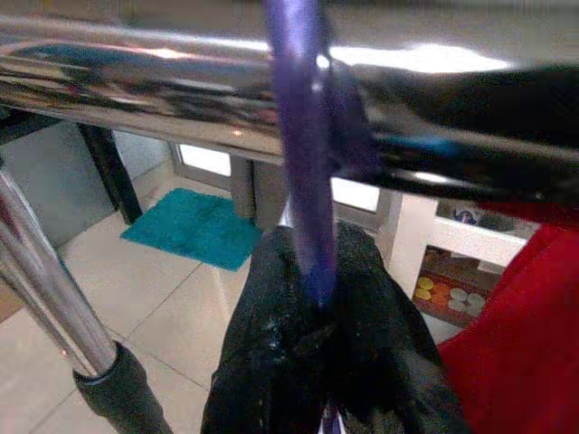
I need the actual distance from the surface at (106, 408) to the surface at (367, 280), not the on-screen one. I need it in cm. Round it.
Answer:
21 cm
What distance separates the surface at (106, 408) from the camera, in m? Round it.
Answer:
0.20 m
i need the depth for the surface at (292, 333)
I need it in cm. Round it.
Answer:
6 cm
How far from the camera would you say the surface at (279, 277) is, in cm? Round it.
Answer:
7 cm
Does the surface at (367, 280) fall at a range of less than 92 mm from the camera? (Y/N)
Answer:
Y
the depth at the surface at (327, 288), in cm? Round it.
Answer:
7 cm
